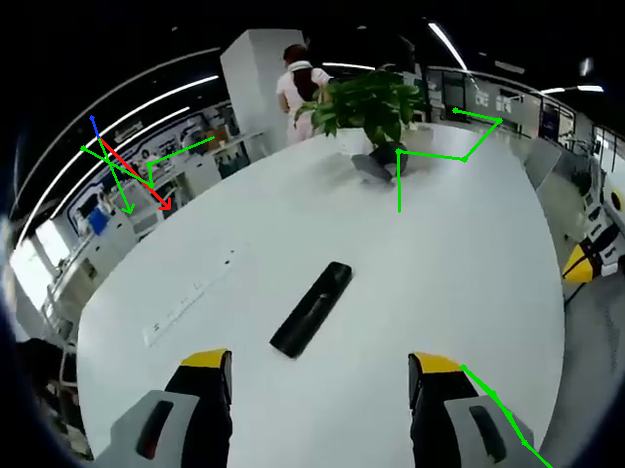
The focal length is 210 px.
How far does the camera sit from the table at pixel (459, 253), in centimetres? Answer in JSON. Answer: {"result_cm": 28.0}
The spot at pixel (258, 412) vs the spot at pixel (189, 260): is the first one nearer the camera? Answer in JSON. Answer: {"result": true}
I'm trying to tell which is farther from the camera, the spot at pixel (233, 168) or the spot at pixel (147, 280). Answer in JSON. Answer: {"result": "spot at pixel (233, 168)"}
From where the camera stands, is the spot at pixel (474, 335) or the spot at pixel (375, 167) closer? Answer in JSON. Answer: {"result": "spot at pixel (474, 335)"}
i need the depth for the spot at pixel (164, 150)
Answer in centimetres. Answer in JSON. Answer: {"result_cm": 333.5}
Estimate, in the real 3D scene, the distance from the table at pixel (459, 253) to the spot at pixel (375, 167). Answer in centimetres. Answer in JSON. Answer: {"result_cm": 27.4}
